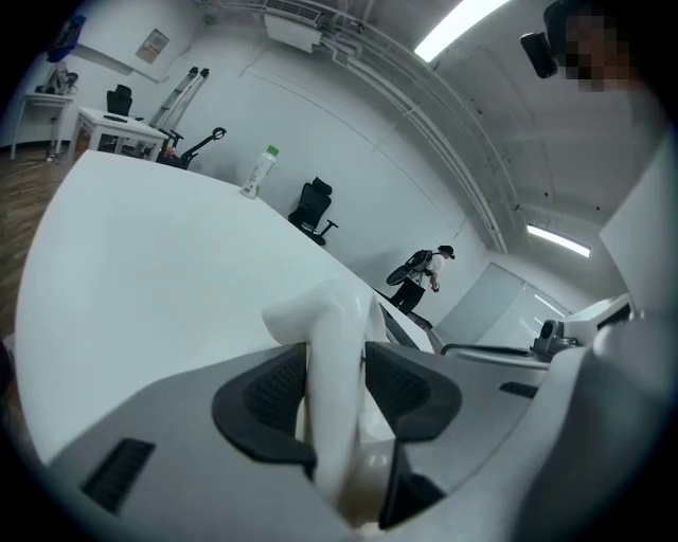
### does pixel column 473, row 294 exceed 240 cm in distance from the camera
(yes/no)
Yes

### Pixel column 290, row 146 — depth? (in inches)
78.6 in

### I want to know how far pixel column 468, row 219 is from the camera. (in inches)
115.7 in

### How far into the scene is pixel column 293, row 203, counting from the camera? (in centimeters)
237.9 cm

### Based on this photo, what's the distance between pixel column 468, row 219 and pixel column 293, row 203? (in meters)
3.695 m

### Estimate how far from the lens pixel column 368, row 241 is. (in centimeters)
283.9 cm

